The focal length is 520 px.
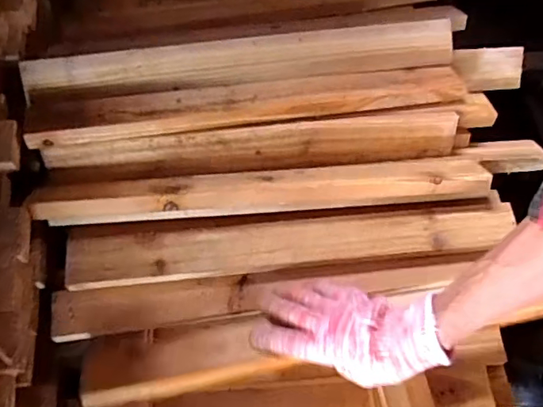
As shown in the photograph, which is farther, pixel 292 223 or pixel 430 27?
pixel 430 27

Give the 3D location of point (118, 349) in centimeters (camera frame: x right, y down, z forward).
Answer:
(-16.1, 15.5, 54.4)

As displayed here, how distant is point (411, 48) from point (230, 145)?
25.5 centimetres

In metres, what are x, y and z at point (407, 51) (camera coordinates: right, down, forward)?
(0.167, -0.184, 0.651)

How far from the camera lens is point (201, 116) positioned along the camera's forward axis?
0.583m

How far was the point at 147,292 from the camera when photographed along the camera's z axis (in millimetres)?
569

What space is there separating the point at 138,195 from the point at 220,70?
0.180 metres

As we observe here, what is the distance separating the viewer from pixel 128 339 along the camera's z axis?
21.77 inches

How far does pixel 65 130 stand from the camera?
55.9 centimetres

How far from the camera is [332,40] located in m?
0.635

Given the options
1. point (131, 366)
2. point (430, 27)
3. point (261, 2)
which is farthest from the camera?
point (261, 2)

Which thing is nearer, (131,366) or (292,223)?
(131,366)

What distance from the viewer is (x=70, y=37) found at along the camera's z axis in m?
0.702

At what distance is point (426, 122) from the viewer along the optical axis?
2.043 feet

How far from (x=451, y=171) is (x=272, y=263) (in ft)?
0.771

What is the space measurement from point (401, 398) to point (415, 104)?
0.343 m

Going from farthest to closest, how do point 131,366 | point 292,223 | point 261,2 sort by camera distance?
point 261,2
point 292,223
point 131,366

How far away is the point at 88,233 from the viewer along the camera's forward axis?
1.901 ft

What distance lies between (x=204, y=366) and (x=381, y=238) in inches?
9.46

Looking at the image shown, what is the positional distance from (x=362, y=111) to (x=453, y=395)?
348 millimetres

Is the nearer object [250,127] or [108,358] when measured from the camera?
[108,358]

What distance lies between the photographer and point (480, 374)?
59.9cm

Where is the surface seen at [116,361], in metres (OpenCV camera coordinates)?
(-0.160, 0.164, 0.532)
